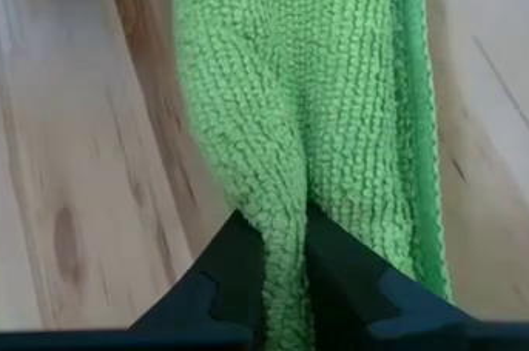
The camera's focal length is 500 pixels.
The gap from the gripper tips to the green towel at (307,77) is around 3.4 cm.
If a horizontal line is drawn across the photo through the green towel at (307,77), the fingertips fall below it.
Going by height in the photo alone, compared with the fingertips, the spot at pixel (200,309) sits lower.
